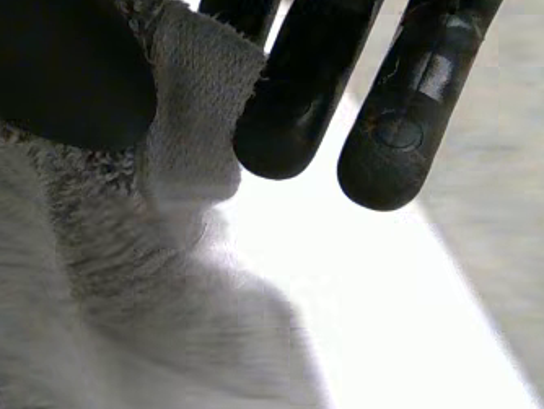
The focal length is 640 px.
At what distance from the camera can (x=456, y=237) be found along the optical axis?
68.2 cm

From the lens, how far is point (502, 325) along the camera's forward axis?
63.9 cm

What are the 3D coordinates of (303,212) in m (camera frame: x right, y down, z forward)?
(0.022, 0.006, 0.489)

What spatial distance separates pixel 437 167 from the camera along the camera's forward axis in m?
0.714

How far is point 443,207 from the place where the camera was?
0.698 meters

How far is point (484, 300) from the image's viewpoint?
2.138ft

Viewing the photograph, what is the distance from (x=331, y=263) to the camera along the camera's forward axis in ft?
1.558

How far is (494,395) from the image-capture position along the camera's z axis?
540 mm

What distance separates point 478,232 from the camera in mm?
672

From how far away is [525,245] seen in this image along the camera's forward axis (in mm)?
645
